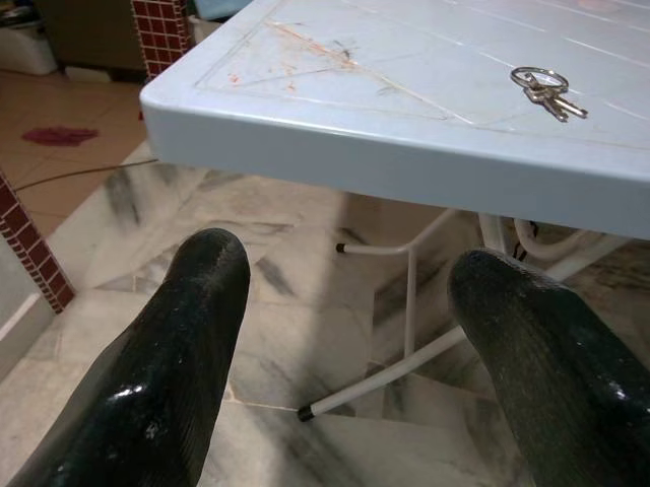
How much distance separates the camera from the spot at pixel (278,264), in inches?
approx. 43.0 inches

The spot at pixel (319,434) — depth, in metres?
approx. 0.811 metres

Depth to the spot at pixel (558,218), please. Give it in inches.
approx. 9.7 inches

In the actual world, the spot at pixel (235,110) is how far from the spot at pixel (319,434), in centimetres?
approx. 72.7 centimetres

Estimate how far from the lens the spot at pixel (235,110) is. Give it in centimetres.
approx. 25.0 centimetres

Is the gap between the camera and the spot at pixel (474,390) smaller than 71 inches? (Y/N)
Y

